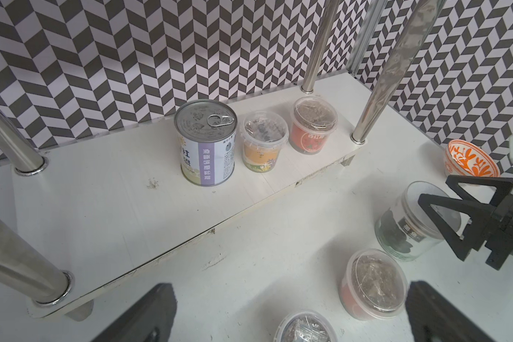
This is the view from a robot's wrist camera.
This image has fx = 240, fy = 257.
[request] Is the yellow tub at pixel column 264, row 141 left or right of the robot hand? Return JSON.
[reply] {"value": "left"}
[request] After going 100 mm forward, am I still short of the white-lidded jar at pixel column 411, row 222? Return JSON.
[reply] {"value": true}
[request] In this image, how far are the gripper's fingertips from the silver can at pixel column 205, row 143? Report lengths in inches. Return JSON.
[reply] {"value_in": 8.4}
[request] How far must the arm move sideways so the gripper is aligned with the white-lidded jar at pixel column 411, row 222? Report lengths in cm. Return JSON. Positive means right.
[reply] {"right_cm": 18.9}
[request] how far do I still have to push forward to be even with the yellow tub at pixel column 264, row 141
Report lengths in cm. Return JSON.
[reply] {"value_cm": 23.7}
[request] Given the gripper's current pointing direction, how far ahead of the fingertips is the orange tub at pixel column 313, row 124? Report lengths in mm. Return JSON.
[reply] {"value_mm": 289}
